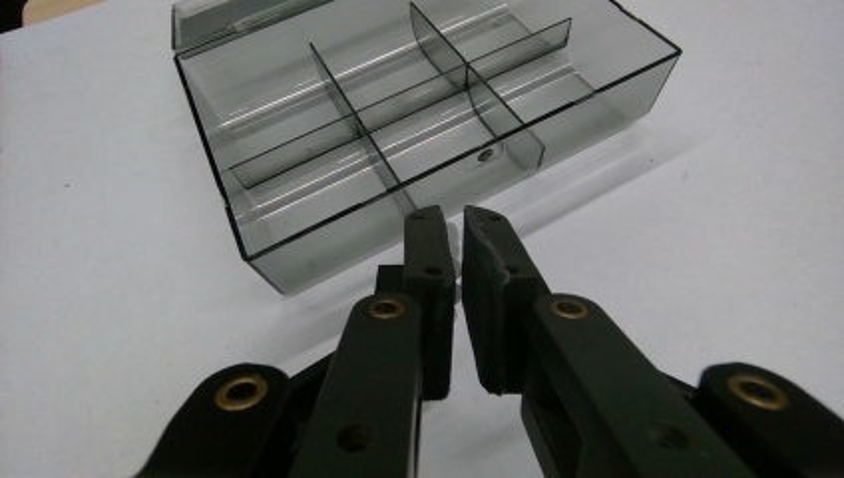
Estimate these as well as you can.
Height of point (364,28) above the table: 1.7cm
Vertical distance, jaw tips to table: 6.1cm
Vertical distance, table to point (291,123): 0.0cm
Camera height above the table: 16.5cm
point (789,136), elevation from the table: 0.0cm
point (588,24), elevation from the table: 2.9cm
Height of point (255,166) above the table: 2.1cm
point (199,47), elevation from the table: 4.3cm
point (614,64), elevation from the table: 2.2cm
